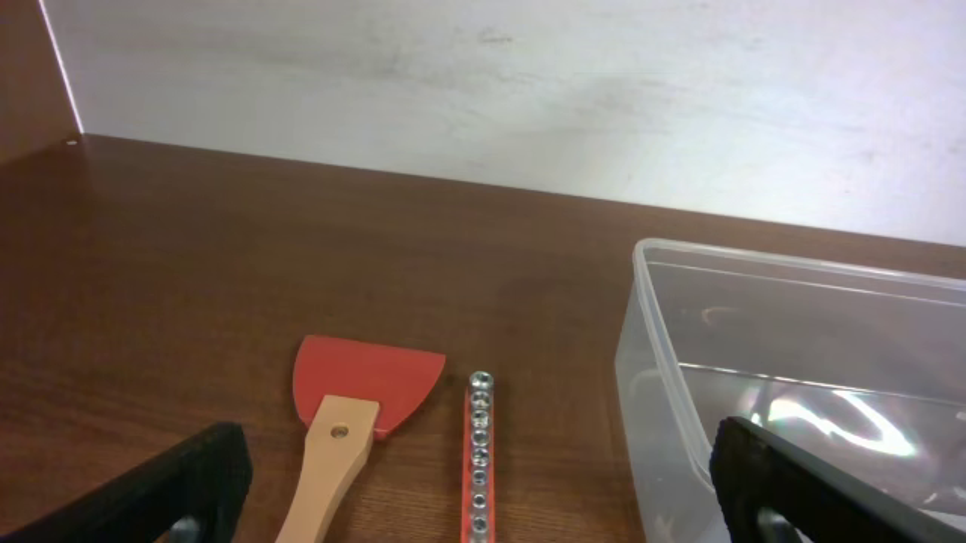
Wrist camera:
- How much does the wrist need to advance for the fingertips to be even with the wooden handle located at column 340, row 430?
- 137 mm
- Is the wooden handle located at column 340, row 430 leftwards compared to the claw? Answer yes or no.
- yes
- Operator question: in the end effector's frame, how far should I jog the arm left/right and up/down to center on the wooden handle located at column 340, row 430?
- left: 80 mm, down: 129 mm
